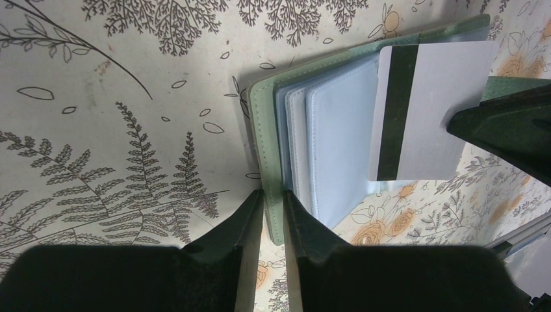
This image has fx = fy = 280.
Of point x=190, y=166 and point x=59, y=101, the shallower in depth is point x=59, y=101.
The camera is separated from point x=186, y=28 by 100 millimetres.
The camera sees point x=416, y=175 at a depth of 180 millimetres.
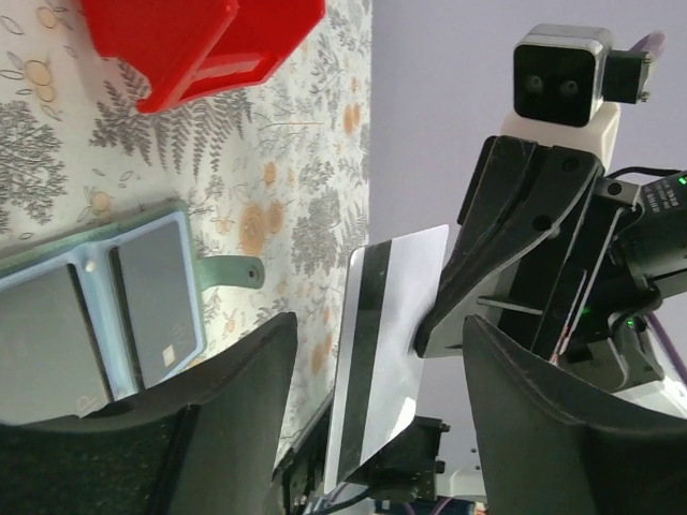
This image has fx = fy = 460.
Of point x=264, y=452 and point x=113, y=46, the shallower in depth is point x=264, y=452.
The camera is separated from point x=588, y=161 by 199 millimetres.
The camera sees point x=539, y=361 at a depth of 97 millimetres.
